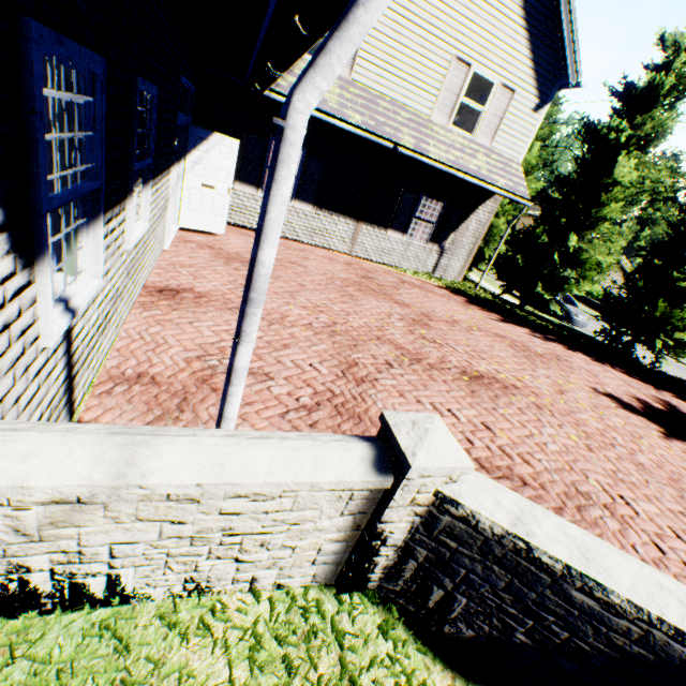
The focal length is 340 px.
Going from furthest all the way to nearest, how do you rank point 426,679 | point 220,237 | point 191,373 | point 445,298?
point 445,298
point 220,237
point 191,373
point 426,679

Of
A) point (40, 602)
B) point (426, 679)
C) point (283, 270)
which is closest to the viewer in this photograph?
point (40, 602)

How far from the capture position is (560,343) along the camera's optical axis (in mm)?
9523

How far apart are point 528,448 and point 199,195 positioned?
8.42 metres

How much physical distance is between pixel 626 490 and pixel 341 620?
3872mm

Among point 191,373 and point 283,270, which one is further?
point 283,270

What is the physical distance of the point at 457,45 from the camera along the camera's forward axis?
944cm

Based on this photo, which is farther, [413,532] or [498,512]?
[413,532]

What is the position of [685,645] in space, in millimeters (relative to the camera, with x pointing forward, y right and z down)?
(1812, 1810, 1600)

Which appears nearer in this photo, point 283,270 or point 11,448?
point 11,448

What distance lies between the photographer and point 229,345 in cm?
455

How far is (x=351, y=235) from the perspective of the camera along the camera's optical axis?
37.4 ft

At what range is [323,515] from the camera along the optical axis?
6.77 feet

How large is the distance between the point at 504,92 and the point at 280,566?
43.5ft

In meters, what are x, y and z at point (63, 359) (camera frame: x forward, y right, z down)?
(2.44, -1.99, 0.12)

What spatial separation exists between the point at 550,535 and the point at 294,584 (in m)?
1.70

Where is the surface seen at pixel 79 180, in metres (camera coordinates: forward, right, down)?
(2.50, -1.92, -1.18)

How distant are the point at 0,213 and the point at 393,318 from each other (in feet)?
20.8

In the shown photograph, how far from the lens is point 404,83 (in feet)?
31.4

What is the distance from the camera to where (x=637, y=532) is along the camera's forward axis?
11.6ft

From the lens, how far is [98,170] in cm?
244

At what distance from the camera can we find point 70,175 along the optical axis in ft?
8.10

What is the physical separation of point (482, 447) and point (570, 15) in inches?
487
